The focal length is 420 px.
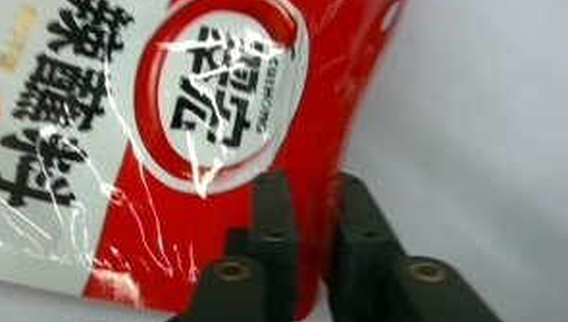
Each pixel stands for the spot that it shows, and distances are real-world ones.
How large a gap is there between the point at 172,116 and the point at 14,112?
5.1 cm

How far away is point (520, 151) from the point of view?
149 mm

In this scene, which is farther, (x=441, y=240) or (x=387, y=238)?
(x=441, y=240)

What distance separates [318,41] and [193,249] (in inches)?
3.16

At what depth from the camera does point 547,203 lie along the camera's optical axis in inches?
5.59

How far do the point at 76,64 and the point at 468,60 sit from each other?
0.144 meters

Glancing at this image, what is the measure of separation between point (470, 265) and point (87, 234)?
4.67 inches

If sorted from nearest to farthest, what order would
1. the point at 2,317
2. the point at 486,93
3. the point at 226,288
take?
the point at 226,288
the point at 2,317
the point at 486,93

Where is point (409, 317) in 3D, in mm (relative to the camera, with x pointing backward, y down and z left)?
(-61, 23, -18)

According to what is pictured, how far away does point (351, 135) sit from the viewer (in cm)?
14.6

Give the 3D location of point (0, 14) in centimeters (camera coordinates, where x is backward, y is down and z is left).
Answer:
(-14.1, -5.0, 9.7)

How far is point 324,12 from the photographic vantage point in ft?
0.475

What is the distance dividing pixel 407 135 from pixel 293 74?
4.5cm

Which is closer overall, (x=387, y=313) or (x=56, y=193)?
(x=387, y=313)

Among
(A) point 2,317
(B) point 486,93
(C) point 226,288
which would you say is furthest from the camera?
(B) point 486,93

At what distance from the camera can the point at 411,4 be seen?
171 mm

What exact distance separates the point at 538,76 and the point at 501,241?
0.068m

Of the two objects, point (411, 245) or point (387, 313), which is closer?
point (387, 313)

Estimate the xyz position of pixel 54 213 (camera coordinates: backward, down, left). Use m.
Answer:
(-0.124, 0.016, 0.070)

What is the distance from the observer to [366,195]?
9.0 cm

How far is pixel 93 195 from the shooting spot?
128 mm

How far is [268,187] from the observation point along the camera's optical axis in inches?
3.79

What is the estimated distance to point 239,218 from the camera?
12.5cm
